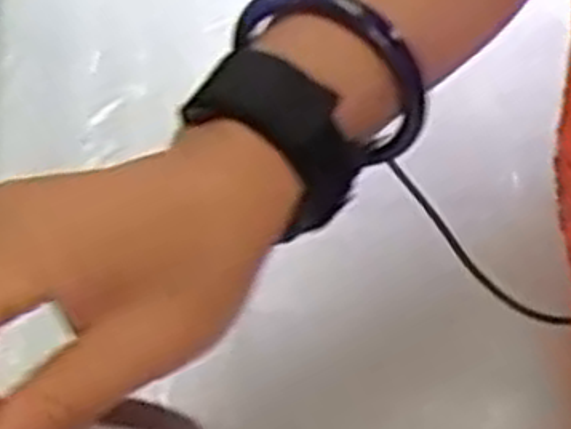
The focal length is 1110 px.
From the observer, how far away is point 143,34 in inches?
23.37

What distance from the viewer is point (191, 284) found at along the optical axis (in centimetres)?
30.2

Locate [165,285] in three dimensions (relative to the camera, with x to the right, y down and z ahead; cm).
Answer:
(-3.2, 1.9, 29.8)

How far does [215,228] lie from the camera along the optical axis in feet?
1.011

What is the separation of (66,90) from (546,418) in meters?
0.289

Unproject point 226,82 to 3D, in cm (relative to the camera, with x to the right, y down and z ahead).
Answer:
(-1.8, -4.1, 34.3)

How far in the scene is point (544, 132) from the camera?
0.542 metres

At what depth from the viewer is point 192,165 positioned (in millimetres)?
318

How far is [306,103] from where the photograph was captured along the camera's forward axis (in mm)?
328

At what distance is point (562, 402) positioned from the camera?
19.58 inches

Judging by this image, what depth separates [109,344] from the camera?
29.5 cm

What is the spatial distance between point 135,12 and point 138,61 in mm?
32

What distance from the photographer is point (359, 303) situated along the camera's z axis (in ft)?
1.708

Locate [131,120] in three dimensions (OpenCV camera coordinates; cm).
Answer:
(-7.9, -4.8, 57.2)
